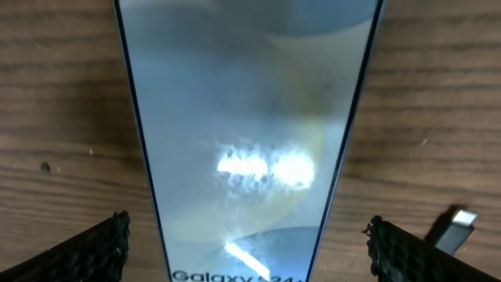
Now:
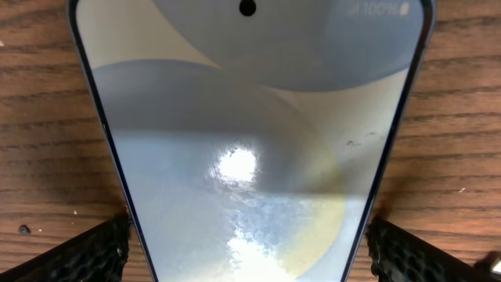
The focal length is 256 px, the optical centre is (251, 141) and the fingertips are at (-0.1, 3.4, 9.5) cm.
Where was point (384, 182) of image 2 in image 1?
[359, 131]
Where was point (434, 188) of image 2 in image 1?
[401, 139]
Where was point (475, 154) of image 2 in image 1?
[433, 108]
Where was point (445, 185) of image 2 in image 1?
[411, 136]
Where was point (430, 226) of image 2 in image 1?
[400, 177]
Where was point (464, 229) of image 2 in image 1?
[429, 181]
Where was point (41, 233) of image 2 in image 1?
[59, 171]
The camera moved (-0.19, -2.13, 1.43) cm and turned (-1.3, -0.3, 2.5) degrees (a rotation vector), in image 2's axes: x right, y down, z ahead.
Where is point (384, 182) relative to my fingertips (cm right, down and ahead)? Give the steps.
Same point in image 1: (359, 131)
Lens distortion: small
Corrected for the turn = (359, 131) rotated by (1.3, 0.3, -2.5) degrees = (360, 120)
Disparity in y = 120 − 182 = -62 px
Pixels from centre = 120 − 141 = -21 px
Depth = (focal length × move down − pixels from centre × move ahead) / disparity = (256 × (-2.13) − (-21) × 1.43) / (-62) = (-545.28 − (-30.03)) / (-62) = -515.25 / (-62) = 8.3 cm
Right of the camera = (x − centre x) × depth / focal length = (384 − 251) × 8.3 / 256 = 4.3 cm
Down from the camera = (y − centre y) × depth / focal length = (182 − 141) × 8.3 / 256 = 1.3 cm
Offset = (right, down, depth) − fingertips = (4.3, 1.3, 8.3) − (-0.1, 3.4, 9.5) = (4.4, -2.1, -1.2) cm
Between the fingers? no
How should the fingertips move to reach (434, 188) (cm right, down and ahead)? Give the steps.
Same point in image 1: (401, 139)
Lens distortion: small
Corrected for the turn = (401, 139) rotated by (1.3, 0.3, -2.5) degrees = (403, 127)
Disparity in y = 127 − 188 = -61 px
Pixels from centre = 127 − 141 = -14 px
Depth = (focal length × move down − pixels from centre × move ahead) / disparity = (256 × (-2.13) − (-14) × 1.43) / (-61) = (-545.28 − (-20.02)) / (-61) = -525.26 / (-61) = 8.6 cm
Right of the camera = (x − centre x) × depth / focal length = (434 − 251) × 8.6 / 256 = 6.1 cm
Down from the camera = (y − centre y) × depth / focal length = (188 − 141) × 8.6 / 256 = 1.6 cm
Offset = (right, down, depth) − fingertips = (6.1, 1.6, 8.6) − (-0.1, 3.4, 9.5) = (6.2, -1.8, -0.9) cm
Between the fingers? no
